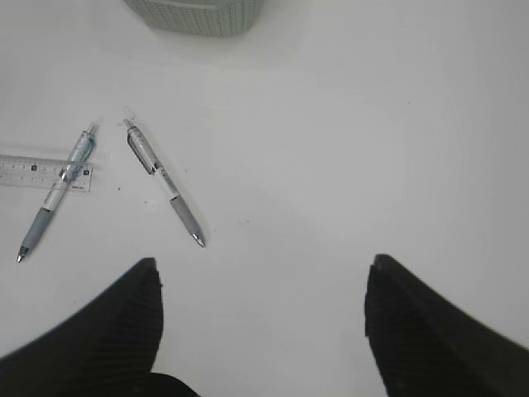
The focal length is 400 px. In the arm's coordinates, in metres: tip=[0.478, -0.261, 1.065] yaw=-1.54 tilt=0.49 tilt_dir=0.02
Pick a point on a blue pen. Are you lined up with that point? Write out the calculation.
Blue pen: pixel (57, 191)
Going straight down, the gripper lands at: (255, 225)
Offset right in the picture ≈ -0.191 m
Offset up in the picture ≈ 0.034 m
Picture right, in the arm's axes = (cos(yaw), sin(yaw)) = (cos(-1.54), sin(-1.54)) = (0.031, -1.000)
Picture up, in the arm's axes = (-sin(yaw), cos(yaw)) = (1.000, 0.031)
Move = offset right × picture right + offset up × picture up = -0.191 × (0.031, -1.000) + 0.034 × (1.000, 0.031) = (0.028, 0.192) m
Target = tip + move = (0.478, -0.261) + (0.028, 0.192) = (0.506, -0.069) m
Length of the move = √(0.028² + 0.192²) = 0.194 m
Lined up (within 0.02 m)? 0.194 ≥ 0.02, so no
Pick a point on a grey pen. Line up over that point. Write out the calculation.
Grey pen: pixel (164, 183)
Going straight down, the gripper lands at: (255, 225)
Offset right in the picture ≈ -0.089 m
Offset up in the picture ≈ 0.042 m
Picture right, in the arm's axes = (cos(yaw), sin(yaw)) = (cos(-1.54), sin(-1.54)) = (0.031, -1.000)
Picture up, in the arm's axes = (-sin(yaw), cos(yaw)) = (1.000, 0.031)
Move = offset right × picture right + offset up × picture up = -0.089 × (0.031, -1.000) + 0.042 × (1.000, 0.031) = (0.039, 0.090) m
Target = tip + move = (0.478, -0.261) + (0.039, 0.090) = (0.517, -0.171) m
Length of the move = √(0.039² + 0.090²) = 0.098 m
Lined up to begin with (within 0.02 m)? 0.098 ≥ 0.02, so no
